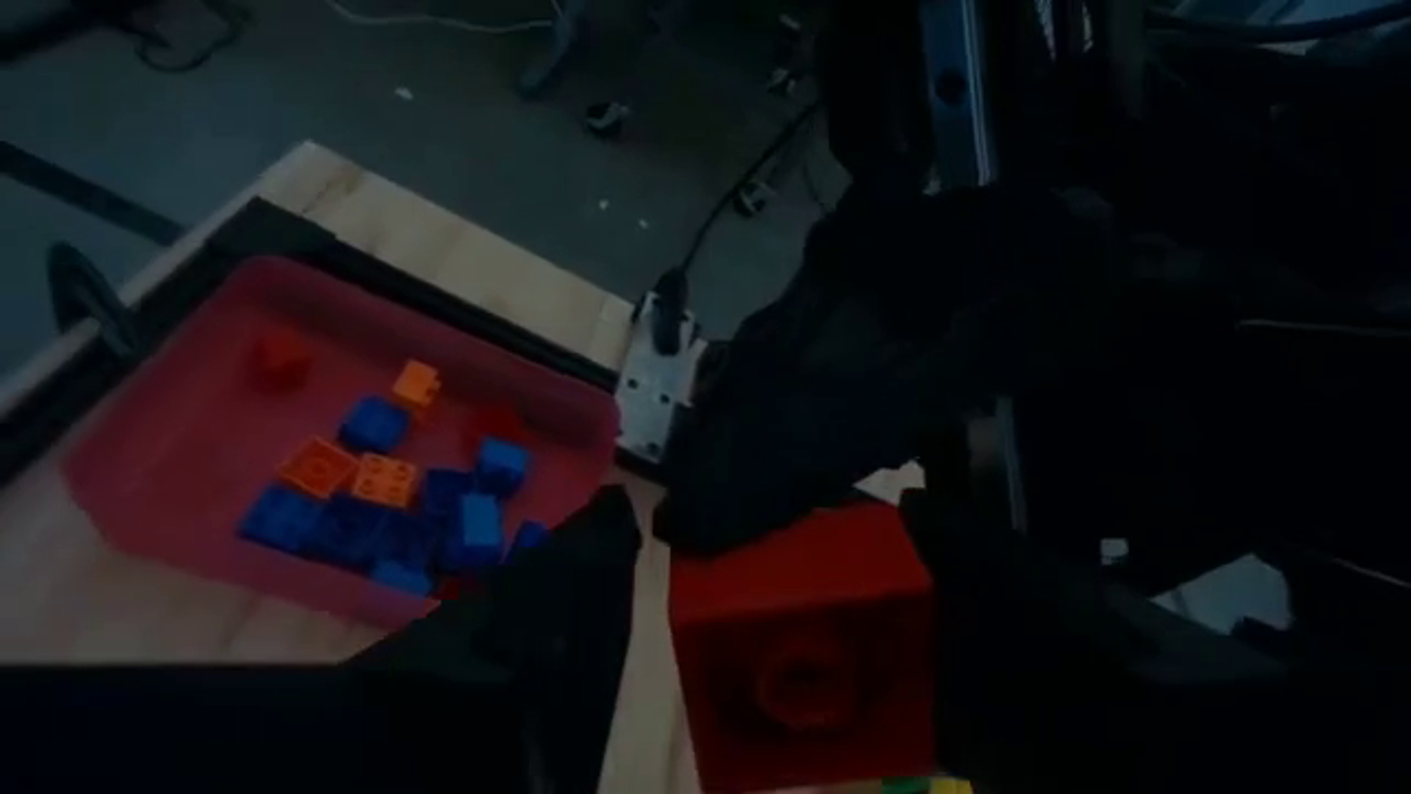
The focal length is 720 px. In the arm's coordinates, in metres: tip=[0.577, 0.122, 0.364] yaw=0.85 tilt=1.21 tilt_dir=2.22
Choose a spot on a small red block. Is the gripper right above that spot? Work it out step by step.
Small red block: at (281, 356)
Where the gripper would land: (776, 528)
Offset right in the picture: about -0.161 m
Offset up in the picture: about 0.278 m
Picture right, in the arm's axes = (cos(yaw), sin(yaw)) = (cos(0.85), sin(0.85)) = (0.660, 0.751)
Picture up, in the arm's axes = (-sin(yaw), cos(yaw)) = (-0.751, 0.660)
Move = offset right * picture right + offset up * picture up = -0.161 * (0.660, 0.751) + 0.278 * (-0.751, 0.660) = (-0.315, 0.063) m
Target = tip + move = (0.577, 0.122) + (-0.315, 0.063) = (0.262, 0.185) m
Distance to move = sqrt((-0.315)^2 + 0.063^2) = 0.321 m
Lined up (within 0.02 m)? 0.321 >= 0.02, so no
